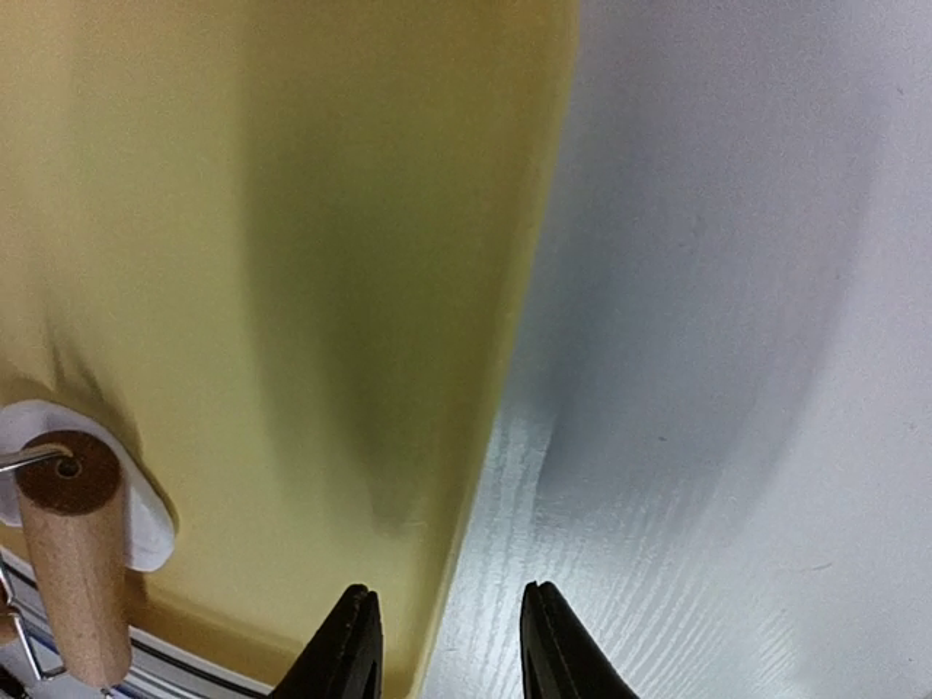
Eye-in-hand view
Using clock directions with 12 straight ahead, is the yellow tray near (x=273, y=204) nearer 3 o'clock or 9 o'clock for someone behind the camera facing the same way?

9 o'clock

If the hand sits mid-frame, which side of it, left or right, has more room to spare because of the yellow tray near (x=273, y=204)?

right

